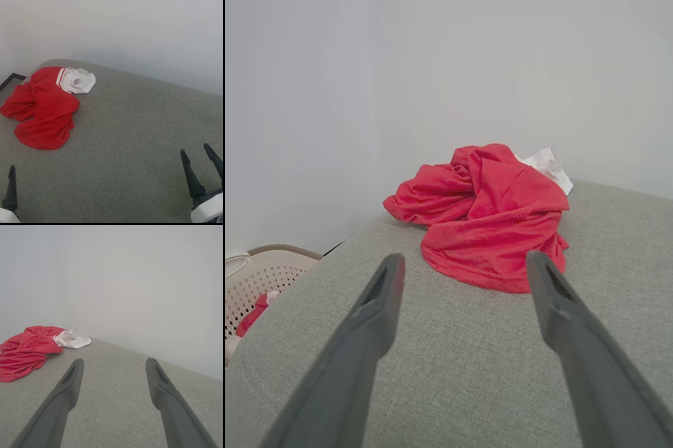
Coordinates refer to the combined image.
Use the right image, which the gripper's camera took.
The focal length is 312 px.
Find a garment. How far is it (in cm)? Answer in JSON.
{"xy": [487, 218], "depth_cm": 30.8}
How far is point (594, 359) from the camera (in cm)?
6.7
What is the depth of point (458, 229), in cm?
31.1
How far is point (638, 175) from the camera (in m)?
0.68
